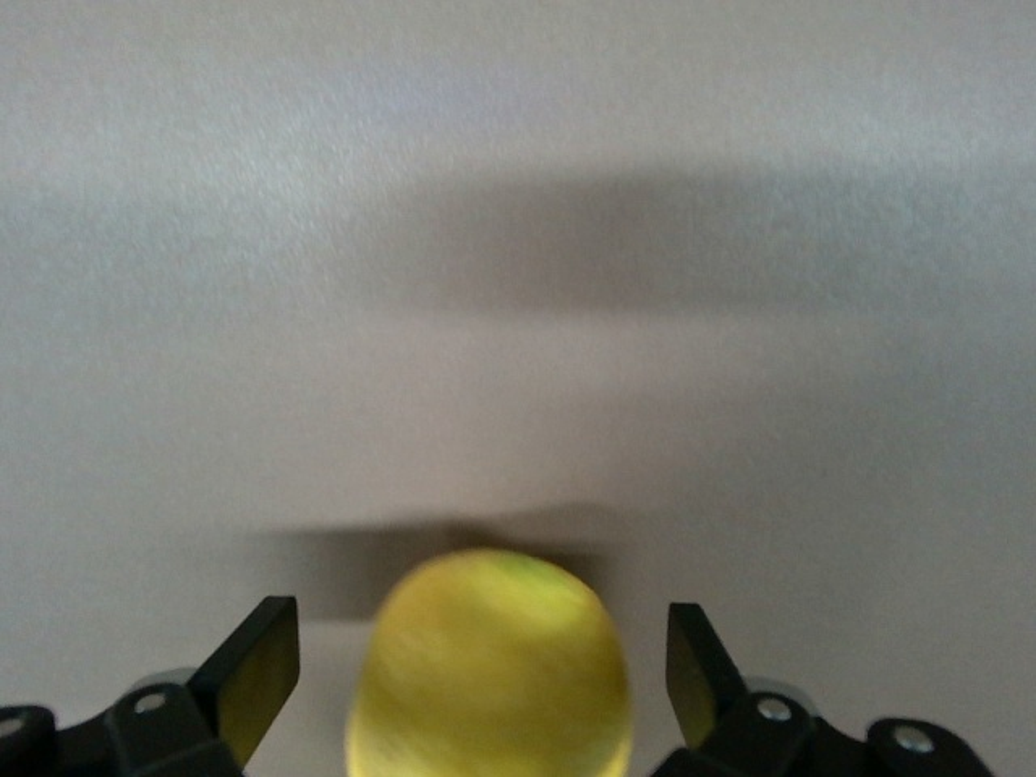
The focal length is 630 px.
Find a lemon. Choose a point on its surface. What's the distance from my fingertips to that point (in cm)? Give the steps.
Where the fingertips would meet: at (483, 632), depth ≈ 16.4 cm
Lemon: at (491, 666), depth ≈ 13.0 cm
Ahead = object depth - fingertip depth = 13.0 - 16.4 = -3.4 cm
Right of the fingertips ≈ 0.4 cm
Down from the fingertips ≈ -0.6 cm
Straight-line distance = √(ahead² + right² + down²) = √((-3.4)² + 0.4² + (-0.6)²) = 3.5 cm
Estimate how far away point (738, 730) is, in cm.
9.9
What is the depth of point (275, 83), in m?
0.135
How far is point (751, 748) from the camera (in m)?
0.095
